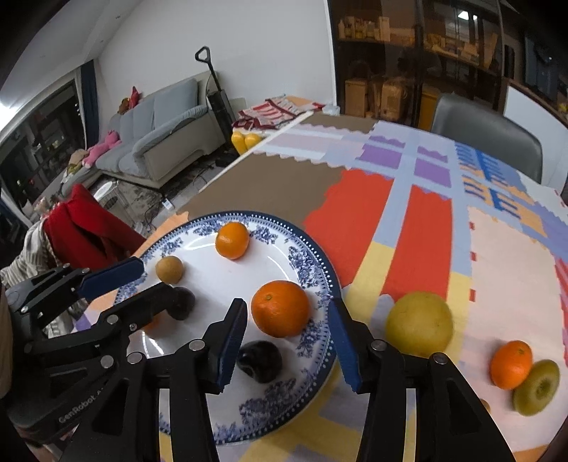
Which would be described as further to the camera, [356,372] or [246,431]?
[246,431]

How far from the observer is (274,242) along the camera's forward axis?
0.20 metres

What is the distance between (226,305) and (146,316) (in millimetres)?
76

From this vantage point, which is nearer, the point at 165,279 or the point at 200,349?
the point at 200,349

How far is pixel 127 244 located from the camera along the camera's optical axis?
13.62 inches

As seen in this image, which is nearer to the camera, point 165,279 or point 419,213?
point 165,279

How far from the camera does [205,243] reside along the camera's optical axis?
219mm

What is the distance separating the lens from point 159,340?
15.4 cm

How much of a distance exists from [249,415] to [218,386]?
0.07 metres

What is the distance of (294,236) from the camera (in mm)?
200

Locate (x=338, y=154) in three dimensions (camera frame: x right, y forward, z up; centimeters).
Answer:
(8.0, 31.8, 14.2)

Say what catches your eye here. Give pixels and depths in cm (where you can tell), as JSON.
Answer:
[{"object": "large orange", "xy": [280, 308], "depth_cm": 13.3}, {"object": "green fruit", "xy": [536, 387]}, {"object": "blue-and-white plate", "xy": [312, 270], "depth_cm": 17.5}, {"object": "brown fruit", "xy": [169, 269], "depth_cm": 18.2}, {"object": "yellow grapefruit", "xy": [419, 323], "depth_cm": 10.4}]

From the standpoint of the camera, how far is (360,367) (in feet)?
0.22

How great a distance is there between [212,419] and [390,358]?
123 mm

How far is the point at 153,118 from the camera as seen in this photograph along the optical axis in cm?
185.5

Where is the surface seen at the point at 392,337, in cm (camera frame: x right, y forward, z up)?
(6.5, 11.6, -5.7)

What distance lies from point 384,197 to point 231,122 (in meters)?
1.76

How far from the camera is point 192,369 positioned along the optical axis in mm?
61
